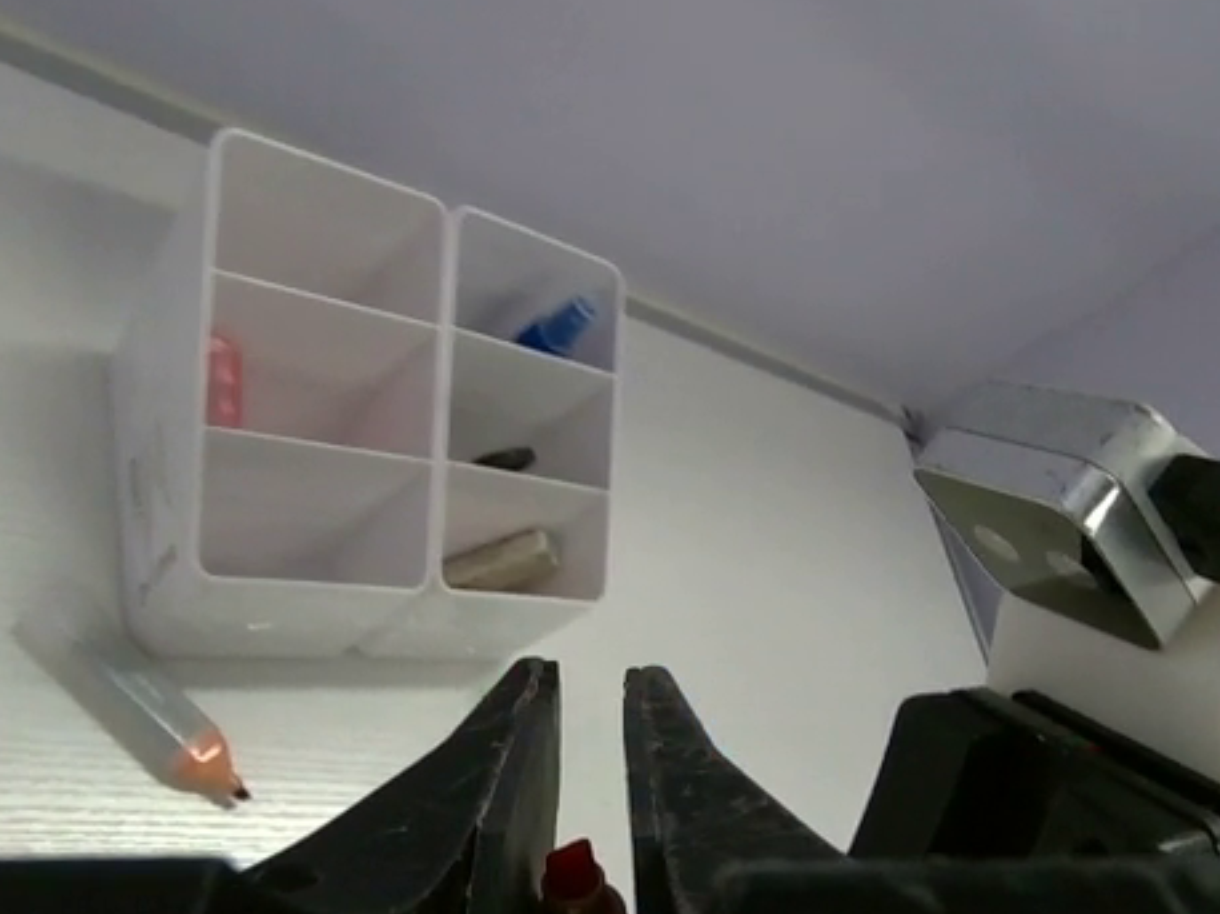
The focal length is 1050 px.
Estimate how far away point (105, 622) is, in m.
0.39
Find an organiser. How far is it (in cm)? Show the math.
Position in the image: (291, 528)
Edge pixels: (112, 388), (614, 413)
Apparent size = √((614 - 112)² + (413 - 388)²) = 503 px
Physical size ≈ 21.3 cm
Depth = focal length · physical size / apparent size = 1050 · 21.3 / 503 = 44.5 cm
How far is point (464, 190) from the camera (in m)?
0.65
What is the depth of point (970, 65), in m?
0.64
